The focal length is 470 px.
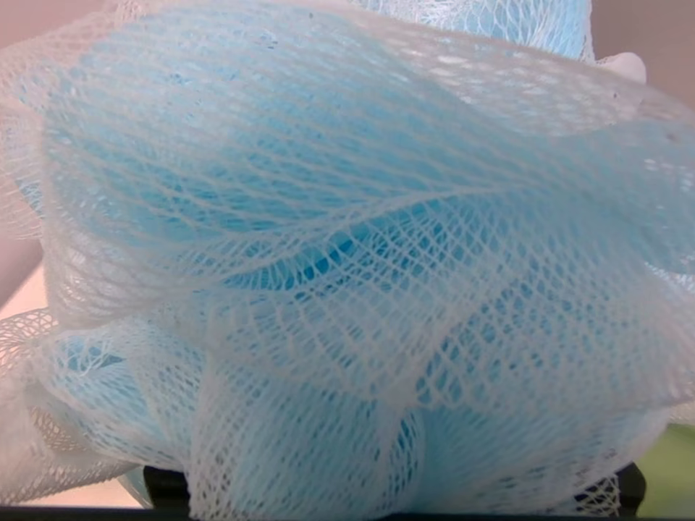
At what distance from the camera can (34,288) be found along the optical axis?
0.491 m

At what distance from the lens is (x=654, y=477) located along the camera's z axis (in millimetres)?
280

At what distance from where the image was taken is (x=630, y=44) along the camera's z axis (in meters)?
0.294

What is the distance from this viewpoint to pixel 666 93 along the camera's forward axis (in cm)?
30.6

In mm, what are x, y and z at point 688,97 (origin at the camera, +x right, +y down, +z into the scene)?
(213, -102, 304)

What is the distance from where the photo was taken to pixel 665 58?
0.951ft

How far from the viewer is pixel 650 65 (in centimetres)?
29.8

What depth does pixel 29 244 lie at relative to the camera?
1.774 ft

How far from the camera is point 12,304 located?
1.600ft

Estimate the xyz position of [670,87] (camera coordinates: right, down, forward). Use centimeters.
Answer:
(20.3, -10.9, 30.4)

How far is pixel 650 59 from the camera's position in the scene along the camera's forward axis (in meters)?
0.295
